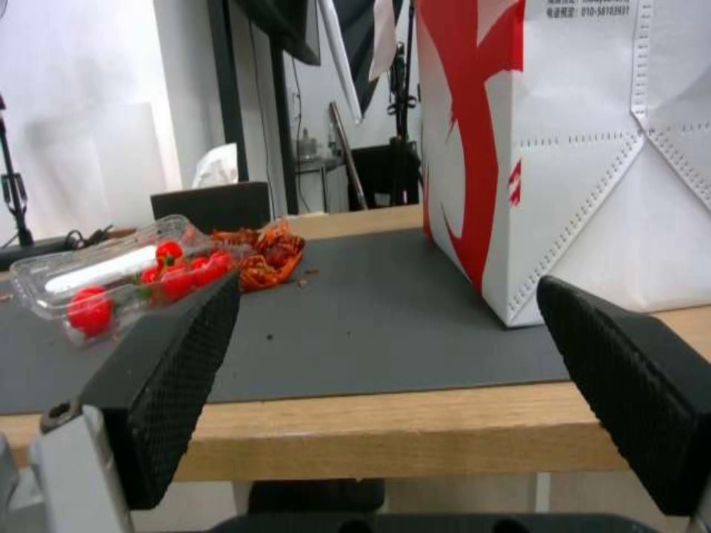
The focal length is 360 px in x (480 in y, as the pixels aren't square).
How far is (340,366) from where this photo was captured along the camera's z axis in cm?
24.1

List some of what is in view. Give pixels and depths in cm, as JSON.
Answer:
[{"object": "bag", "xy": [593, 147], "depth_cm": 23.7}]

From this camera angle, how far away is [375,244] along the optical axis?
1.739 feet

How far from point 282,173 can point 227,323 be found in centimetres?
142.5

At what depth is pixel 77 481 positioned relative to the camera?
0.058 m

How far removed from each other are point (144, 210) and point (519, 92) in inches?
34.48

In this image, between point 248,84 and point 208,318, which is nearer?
point 208,318

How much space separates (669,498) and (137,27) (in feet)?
3.376

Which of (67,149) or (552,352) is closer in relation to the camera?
(552,352)

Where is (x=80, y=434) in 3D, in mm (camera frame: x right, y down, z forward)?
(-51, 23, 64)

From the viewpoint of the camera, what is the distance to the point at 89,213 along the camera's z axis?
2.966 feet

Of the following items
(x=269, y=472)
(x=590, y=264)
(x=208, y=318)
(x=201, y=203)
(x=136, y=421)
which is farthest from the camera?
(x=201, y=203)

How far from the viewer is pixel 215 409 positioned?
0.715 ft

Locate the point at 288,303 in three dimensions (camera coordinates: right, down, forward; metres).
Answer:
(-0.070, 0.028, 0.363)

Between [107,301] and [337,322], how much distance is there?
0.728 ft

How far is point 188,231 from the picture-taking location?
543 millimetres

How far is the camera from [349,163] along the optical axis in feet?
9.081

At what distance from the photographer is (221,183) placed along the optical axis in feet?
2.640
